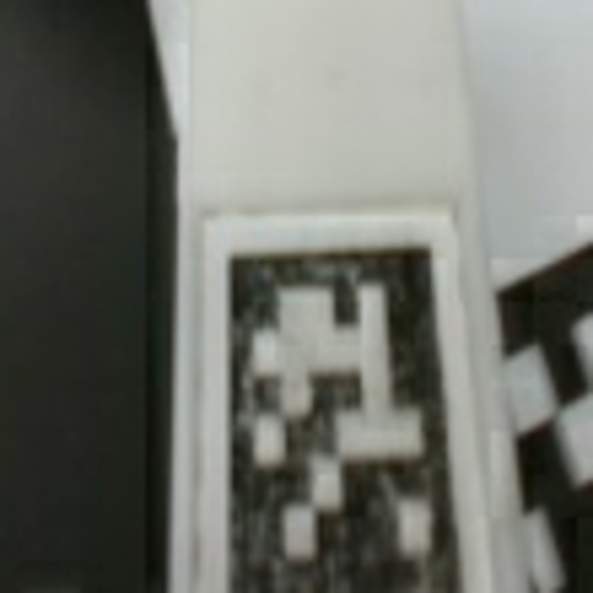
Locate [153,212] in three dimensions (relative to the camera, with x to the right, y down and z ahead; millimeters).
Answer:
(-21, -7, 122)

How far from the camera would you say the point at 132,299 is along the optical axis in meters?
0.117

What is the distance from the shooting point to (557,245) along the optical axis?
0.124m

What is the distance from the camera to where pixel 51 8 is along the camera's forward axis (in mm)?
131

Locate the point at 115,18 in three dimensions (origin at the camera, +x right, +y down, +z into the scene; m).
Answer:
(-0.028, -0.024, 0.131)

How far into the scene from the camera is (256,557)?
6.6cm

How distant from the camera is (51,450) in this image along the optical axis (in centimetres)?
11.0

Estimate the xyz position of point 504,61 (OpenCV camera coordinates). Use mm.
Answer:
(33, -21, 134)

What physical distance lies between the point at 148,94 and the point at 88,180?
12 mm

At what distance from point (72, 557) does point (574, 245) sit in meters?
0.074

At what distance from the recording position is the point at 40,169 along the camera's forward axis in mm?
122

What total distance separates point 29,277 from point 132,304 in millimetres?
14

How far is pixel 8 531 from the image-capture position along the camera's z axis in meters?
0.107

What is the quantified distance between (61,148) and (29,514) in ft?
0.104

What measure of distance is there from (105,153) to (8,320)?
0.064 feet

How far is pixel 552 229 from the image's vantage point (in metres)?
0.125

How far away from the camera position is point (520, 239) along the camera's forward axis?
4.89 inches
